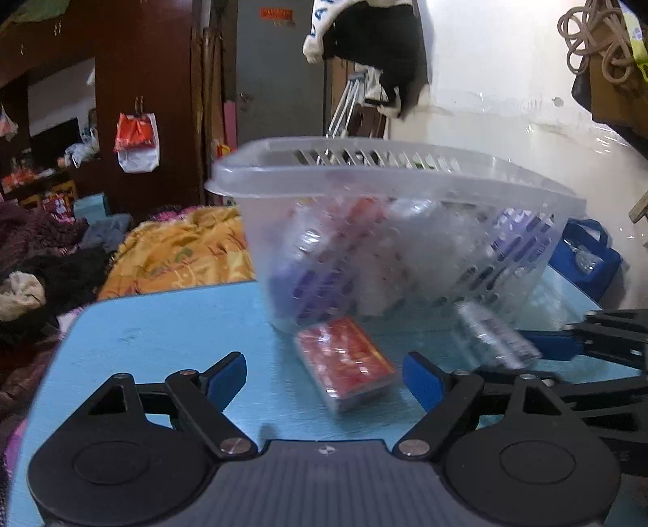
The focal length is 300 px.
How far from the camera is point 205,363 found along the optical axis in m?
0.200

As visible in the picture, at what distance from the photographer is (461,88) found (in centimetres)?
81.9

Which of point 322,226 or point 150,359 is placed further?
point 150,359

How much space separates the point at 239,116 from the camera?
2103mm

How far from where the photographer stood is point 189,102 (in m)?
1.674

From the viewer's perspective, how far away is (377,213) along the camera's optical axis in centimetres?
16.4

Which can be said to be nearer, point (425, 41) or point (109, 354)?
point (109, 354)

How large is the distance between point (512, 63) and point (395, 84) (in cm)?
55.9

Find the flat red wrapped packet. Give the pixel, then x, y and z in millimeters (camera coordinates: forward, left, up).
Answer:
(344, 361), at (174, -13, -43)

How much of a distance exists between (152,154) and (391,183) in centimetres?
220.3

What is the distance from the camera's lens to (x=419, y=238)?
180mm

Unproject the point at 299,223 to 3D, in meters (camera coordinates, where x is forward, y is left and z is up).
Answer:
(0.166, 0.013, 0.036)

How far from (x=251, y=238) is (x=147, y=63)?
2278 millimetres

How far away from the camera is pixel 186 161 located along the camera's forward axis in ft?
6.233

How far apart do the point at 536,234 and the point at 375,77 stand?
4.090 ft

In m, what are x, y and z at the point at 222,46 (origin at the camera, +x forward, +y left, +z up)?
(1.780, 0.823, 1.983)

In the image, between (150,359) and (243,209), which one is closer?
(243,209)

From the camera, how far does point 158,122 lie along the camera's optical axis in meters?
1.668

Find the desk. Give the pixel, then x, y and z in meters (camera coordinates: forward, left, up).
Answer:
(162,333), at (0.223, 0.133, -0.037)
